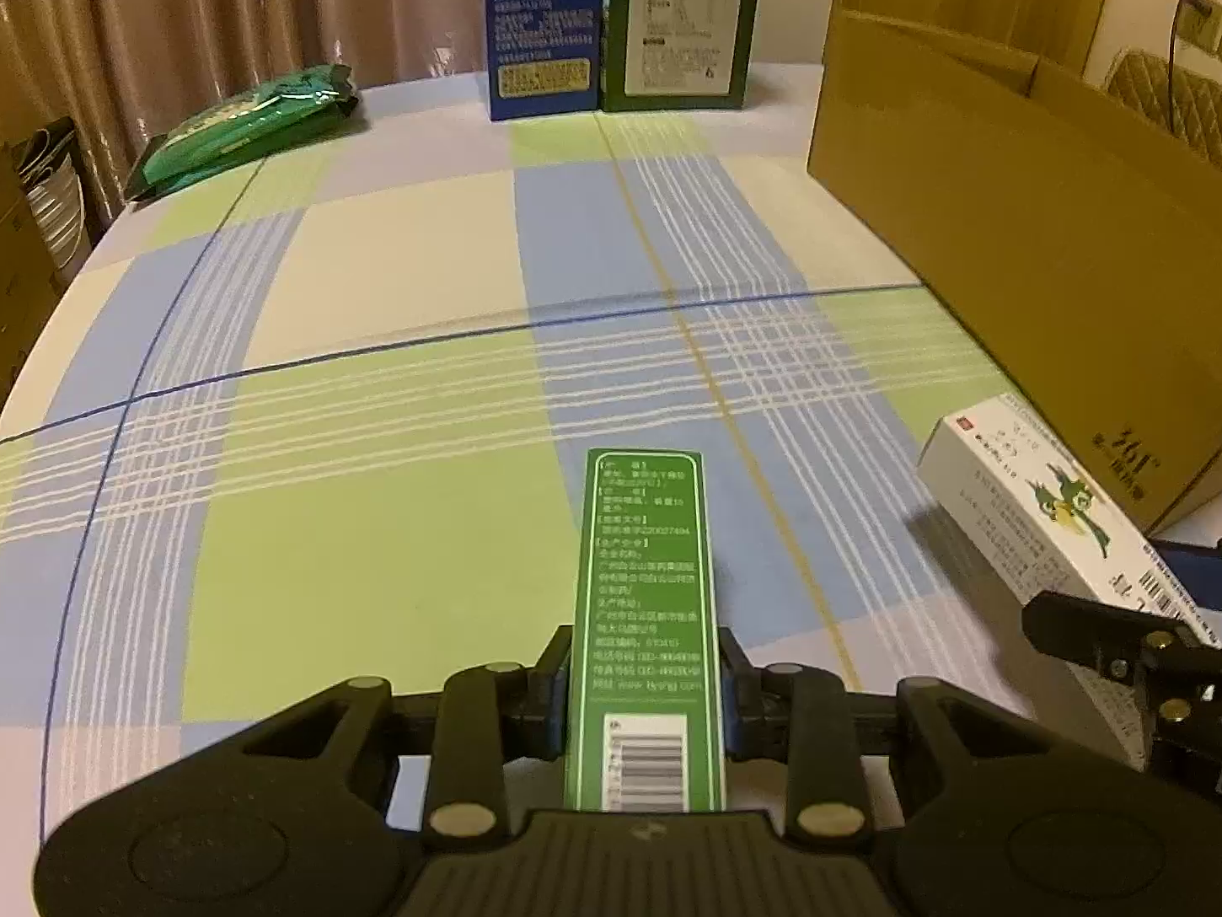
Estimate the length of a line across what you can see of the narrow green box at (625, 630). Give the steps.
True size ≈ 2.8 cm
Edge pixels: (574, 630), (716, 630)
Apparent size = 716 − 574 = 142 px
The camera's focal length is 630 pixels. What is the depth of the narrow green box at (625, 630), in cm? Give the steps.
Depth = focal length × true size / apparent size = 630 × 2.8 / 142 = 12.4 cm
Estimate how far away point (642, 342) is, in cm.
27.9
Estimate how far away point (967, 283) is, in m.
0.292
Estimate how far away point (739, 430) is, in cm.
24.9
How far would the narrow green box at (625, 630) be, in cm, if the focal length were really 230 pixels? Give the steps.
Depth = focal length × true size / apparent size = 230 × 2.8 / 142 = 4.5 cm
